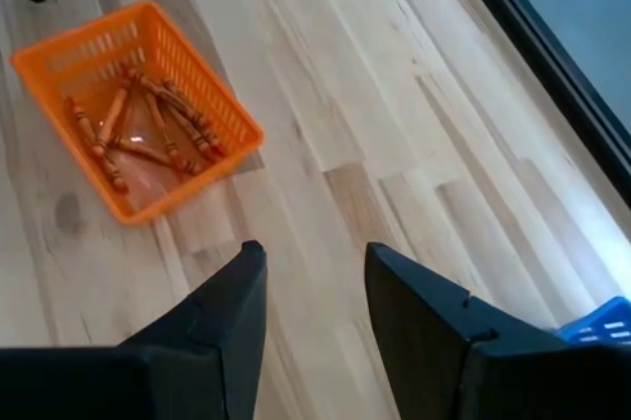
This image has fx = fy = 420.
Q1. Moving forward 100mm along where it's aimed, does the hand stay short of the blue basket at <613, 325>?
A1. yes

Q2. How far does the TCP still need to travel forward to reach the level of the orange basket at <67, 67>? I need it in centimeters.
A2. 23.0cm

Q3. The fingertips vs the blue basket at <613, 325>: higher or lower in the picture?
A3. higher

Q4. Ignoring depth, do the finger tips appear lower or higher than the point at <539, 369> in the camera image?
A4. higher

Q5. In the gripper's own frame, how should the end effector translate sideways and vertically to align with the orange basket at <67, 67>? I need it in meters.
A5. 0.175m to the left / 0.032m up

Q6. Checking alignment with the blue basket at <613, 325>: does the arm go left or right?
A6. right

